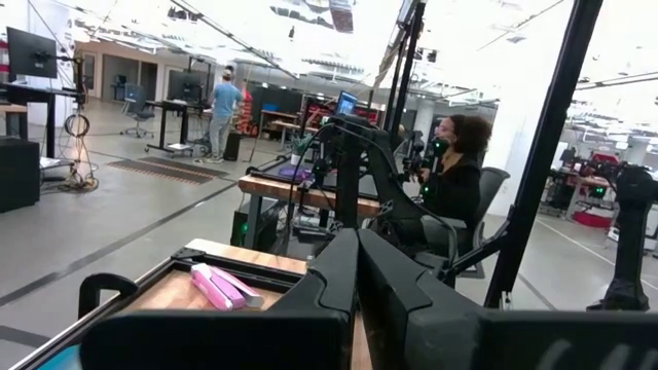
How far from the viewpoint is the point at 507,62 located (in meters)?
4.813

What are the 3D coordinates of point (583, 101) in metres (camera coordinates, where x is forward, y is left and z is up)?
(4.741, -3.635, 1.246)

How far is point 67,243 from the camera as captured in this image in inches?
100.10

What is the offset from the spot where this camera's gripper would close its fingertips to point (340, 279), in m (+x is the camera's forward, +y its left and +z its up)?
(-0.040, 0.008, 0.000)

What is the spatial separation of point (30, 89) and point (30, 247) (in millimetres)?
1968

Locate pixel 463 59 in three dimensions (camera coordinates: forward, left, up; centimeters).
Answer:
(494.5, -197.4, 192.3)

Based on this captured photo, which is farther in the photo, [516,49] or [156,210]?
[516,49]

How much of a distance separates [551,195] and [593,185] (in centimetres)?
60.4

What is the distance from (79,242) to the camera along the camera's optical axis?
102.16 inches

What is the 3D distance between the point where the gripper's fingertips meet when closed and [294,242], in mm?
2839

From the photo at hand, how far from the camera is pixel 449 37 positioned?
4881mm

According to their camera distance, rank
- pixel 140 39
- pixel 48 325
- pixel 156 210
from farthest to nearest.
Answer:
pixel 140 39 → pixel 156 210 → pixel 48 325

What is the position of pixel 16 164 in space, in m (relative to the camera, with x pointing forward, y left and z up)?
(2.830, 2.699, 0.196)

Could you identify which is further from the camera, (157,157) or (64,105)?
(157,157)

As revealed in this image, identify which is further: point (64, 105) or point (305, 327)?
point (64, 105)

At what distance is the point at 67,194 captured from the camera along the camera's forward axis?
11.334ft

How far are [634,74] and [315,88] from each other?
4.386m

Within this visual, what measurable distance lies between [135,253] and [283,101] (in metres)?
3.665

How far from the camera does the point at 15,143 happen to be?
2.804 metres

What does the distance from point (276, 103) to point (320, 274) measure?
18.987 ft

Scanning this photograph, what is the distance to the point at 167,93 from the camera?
561.0cm

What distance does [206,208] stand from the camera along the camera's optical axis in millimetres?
3787

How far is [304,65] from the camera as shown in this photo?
5.320m

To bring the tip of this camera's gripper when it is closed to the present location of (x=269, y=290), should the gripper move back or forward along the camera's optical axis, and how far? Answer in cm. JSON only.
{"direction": "forward", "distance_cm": 66.0}

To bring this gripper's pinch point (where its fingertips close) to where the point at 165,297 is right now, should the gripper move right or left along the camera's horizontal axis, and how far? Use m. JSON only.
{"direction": "left", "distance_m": 0.347}

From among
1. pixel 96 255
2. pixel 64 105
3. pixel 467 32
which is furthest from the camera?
pixel 467 32

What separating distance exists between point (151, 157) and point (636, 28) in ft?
22.630
